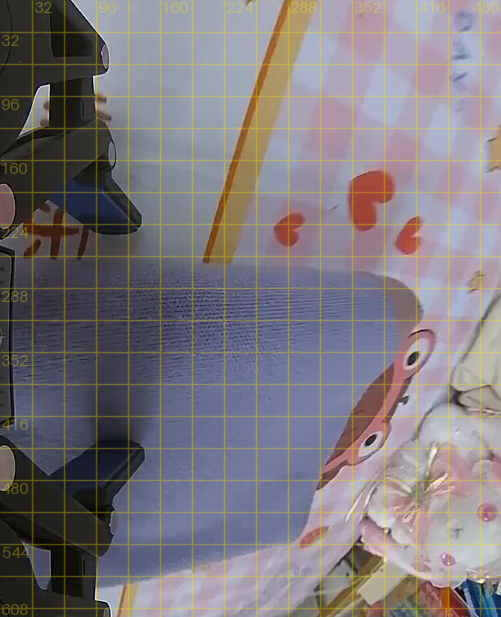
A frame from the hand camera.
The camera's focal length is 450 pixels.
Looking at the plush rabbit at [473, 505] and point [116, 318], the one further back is the plush rabbit at [473, 505].
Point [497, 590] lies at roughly 426 millimetres from the camera.
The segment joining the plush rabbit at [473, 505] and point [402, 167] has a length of 305 millimetres.
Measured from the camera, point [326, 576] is 561 millimetres away.
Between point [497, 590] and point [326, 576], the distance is 252 millimetres.
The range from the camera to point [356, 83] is 184 millimetres.
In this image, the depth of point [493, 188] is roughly 278 millimetres.
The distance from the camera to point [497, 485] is 333 millimetres.
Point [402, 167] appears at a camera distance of 225 millimetres.
